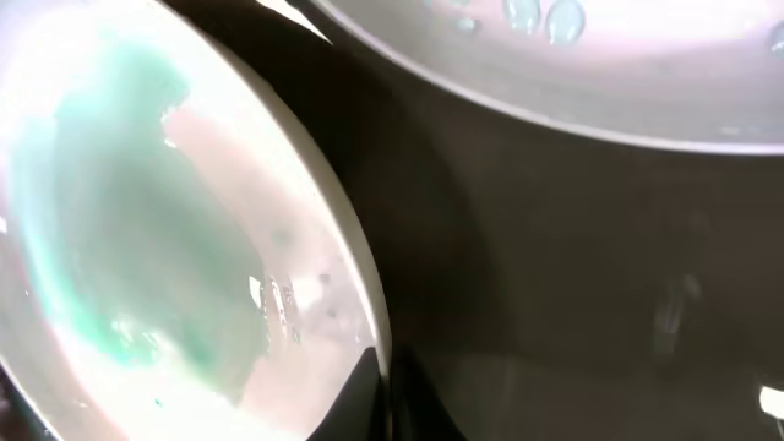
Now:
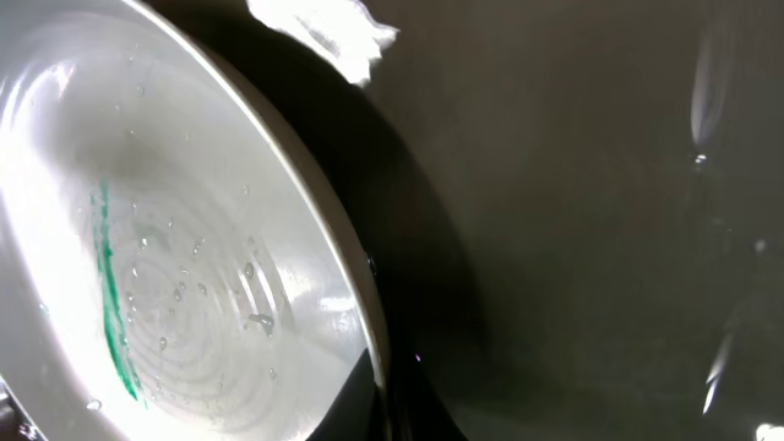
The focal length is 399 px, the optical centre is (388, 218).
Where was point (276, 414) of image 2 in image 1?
[295, 319]
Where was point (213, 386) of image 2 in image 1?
[226, 304]
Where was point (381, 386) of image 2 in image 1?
on the gripper
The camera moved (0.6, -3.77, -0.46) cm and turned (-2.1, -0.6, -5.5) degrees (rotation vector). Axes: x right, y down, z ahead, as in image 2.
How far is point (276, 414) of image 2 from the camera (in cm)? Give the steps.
Match in image 1: (295, 319)
Lens distortion: small
With the camera's turn undone = (295, 319) rotated by (2.1, 0.6, 5.5) degrees = (292, 294)
Disparity in y = 294 - 414 = -120 px
Pixels from centre = 294 - 218 = 76 px
Depth = (focal length × move down - pixels from centre × move ahead) / disparity = (399 × (-3.77) - 76 × (-0.46)) / (-120) = (-1504.23 - (-34.96)) / (-120) = -1469.27 / (-120) = 12.2 cm
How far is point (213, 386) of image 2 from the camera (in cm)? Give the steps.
Match in image 1: (226, 304)
Lens distortion: small
With the camera's turn undone = (226, 304) rotated by (2.1, 0.6, 5.5) degrees = (225, 273)
Disparity in y = 273 - 386 = -113 px
Pixels from centre = 273 - 218 = 55 px
Depth = (focal length × move down - pixels from centre × move ahead) / disparity = (399 × (-3.77) - 55 × (-0.46)) / (-113) = (-1504.23 - (-25.3)) / (-113) = -1478.93 / (-113) = 13.1 cm
